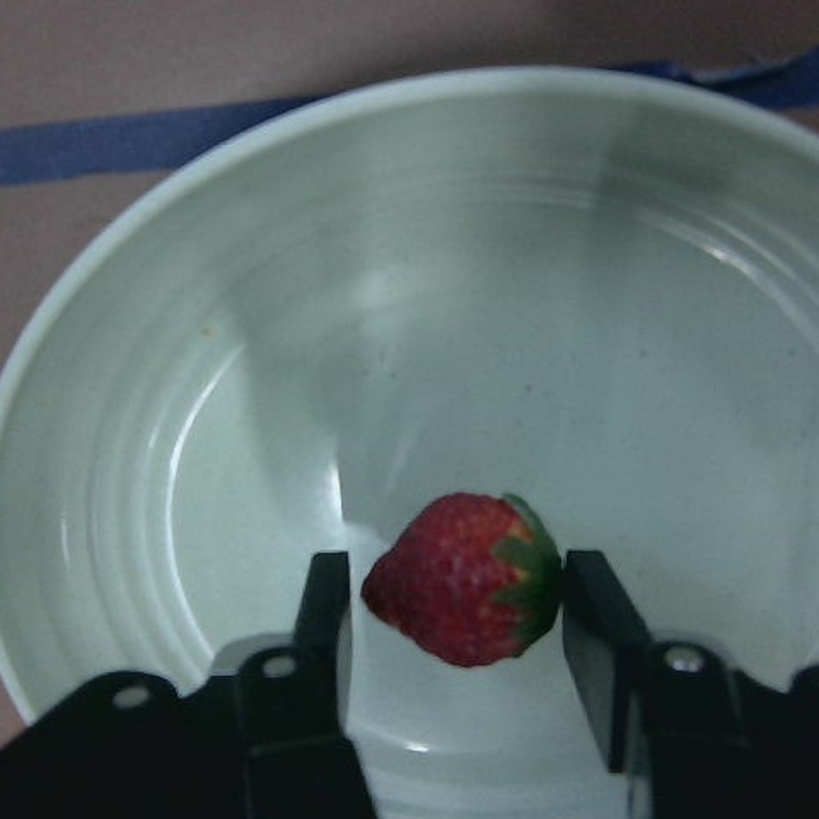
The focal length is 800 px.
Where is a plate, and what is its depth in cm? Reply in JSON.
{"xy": [618, 299], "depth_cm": 14.0}
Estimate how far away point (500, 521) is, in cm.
14.4
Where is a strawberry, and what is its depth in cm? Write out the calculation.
Pixel: (466, 580)
Opposite edges: (418, 644), (534, 514)
Apparent size = √((534 − 418)² + (644 − 514)²) = 174 px
Actual size ≈ 3.2 cm
Depth = focal length × actual size / apparent size = 800 × 3.2 / 174 = 14.7 cm
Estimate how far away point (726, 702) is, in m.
0.102
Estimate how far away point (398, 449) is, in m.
0.156
